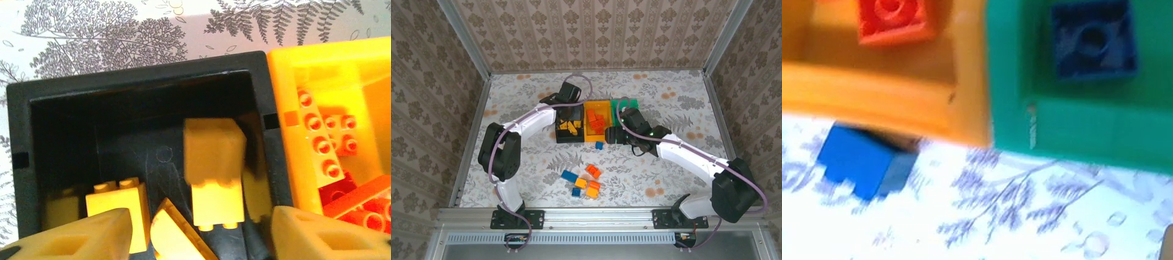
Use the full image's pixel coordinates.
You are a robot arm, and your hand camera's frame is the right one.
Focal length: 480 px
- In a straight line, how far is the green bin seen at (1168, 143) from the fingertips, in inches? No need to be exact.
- 4 in
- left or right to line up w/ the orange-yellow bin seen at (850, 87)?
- left
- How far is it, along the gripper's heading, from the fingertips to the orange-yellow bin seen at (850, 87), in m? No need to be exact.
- 0.10 m
